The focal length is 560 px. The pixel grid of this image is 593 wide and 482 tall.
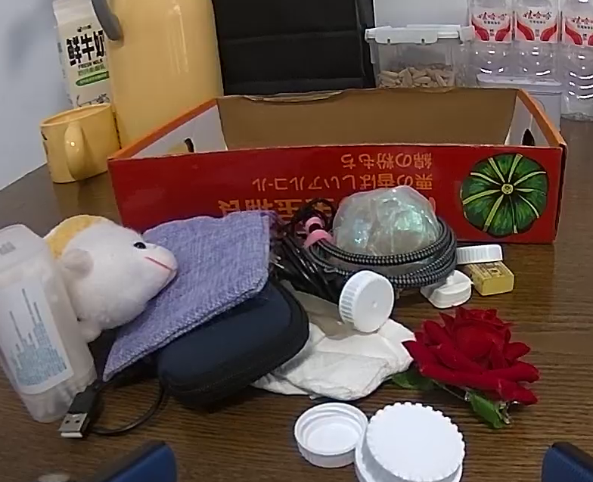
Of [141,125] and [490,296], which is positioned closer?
[490,296]

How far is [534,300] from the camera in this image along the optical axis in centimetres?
30.3

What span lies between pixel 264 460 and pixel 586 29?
68.6 cm

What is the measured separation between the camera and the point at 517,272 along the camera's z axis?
335mm

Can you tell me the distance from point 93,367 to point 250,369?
0.092 m

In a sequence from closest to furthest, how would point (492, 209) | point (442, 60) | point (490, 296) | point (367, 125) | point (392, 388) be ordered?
1. point (392, 388)
2. point (490, 296)
3. point (492, 209)
4. point (367, 125)
5. point (442, 60)

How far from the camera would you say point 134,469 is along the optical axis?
11.0 cm

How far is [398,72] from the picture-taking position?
0.673 m

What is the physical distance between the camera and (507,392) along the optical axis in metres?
0.210

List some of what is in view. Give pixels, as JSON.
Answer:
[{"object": "red cardboard box", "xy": [338, 188]}]

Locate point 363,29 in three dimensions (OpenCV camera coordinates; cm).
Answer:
(8.0, -27.6, 69.1)

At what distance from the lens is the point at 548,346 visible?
0.263 meters

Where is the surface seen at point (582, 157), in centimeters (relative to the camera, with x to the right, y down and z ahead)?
(30.5, -9.9, 55.2)

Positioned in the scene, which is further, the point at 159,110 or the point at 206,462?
the point at 159,110

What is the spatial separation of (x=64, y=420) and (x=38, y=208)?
0.404 metres

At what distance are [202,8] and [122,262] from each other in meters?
0.464

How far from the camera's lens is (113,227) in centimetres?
30.7

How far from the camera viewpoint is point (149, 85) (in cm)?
63.5
